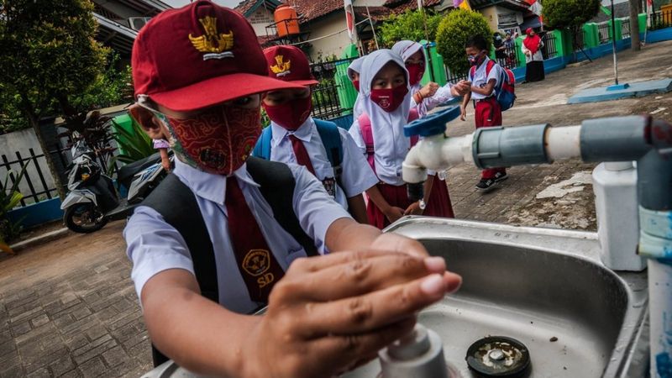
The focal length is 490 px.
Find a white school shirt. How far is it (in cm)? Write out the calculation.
Pixel: (211, 203)
Edge pixels: (127, 250), (342, 208)
Size in pixels = √((342 - 127)² + (250 - 208)²) = 219 px
Real size ≈ 32.7 cm
Depth = focal length × real size / size in pixels = 490 × 32.7 / 219 = 73.2 cm
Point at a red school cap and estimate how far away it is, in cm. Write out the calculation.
Pixel: (289, 65)
Edge pixels: (264, 49), (317, 82)
Size in pixels = √((317 - 264)² + (82 - 49)²) = 62 px
Real size ≈ 17.0 cm
Depth = focal length × real size / size in pixels = 490 × 17.0 / 62 = 134.4 cm
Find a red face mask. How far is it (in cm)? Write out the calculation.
Pixel: (217, 138)
Edge pixels: (175, 148), (260, 128)
Size in pixels = √((260 - 175)² + (148 - 128)²) = 87 px
Real size ≈ 12.9 cm
Depth = focal length × real size / size in pixels = 490 × 12.9 / 87 = 72.7 cm
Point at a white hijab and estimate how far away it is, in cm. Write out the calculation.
Pixel: (386, 121)
Edge pixels: (376, 50), (396, 185)
Size in pixels = √((396 - 376)² + (185 - 50)²) = 136 px
Real size ≈ 40.4 cm
Depth = focal length × real size / size in pixels = 490 × 40.4 / 136 = 145.6 cm
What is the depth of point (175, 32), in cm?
66.9
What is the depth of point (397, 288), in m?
0.390
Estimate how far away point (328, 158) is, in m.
1.303
